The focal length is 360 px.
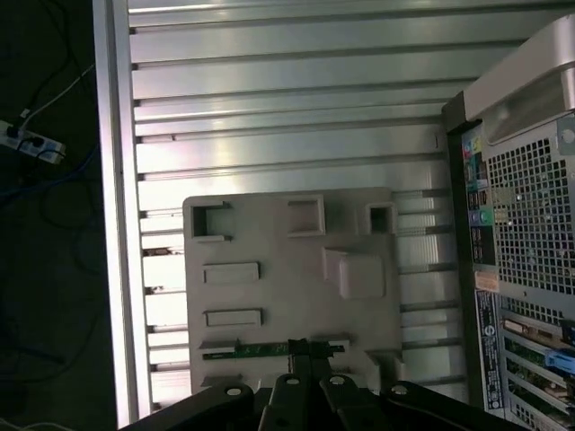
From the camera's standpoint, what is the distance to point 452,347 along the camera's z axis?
373 millimetres

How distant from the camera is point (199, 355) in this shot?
35.8cm

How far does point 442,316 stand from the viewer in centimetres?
37.3

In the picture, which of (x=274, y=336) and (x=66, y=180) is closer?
(x=274, y=336)

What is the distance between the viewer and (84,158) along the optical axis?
3.907ft

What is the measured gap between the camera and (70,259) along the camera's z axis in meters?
1.176

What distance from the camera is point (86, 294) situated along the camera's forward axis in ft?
3.858

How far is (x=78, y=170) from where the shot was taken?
118.8 centimetres

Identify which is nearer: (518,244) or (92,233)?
(518,244)

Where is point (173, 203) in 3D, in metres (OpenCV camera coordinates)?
(-0.117, -0.018, 0.372)

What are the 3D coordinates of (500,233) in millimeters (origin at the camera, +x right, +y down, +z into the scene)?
(190, 12, 311)

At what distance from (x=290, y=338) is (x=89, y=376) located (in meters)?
1.115

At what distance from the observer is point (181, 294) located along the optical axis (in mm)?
368

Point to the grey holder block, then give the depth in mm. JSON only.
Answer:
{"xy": [287, 287], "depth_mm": 363}

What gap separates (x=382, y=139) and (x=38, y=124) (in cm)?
126.2

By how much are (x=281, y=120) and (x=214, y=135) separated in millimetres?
73

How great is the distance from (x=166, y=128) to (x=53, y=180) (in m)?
1.038
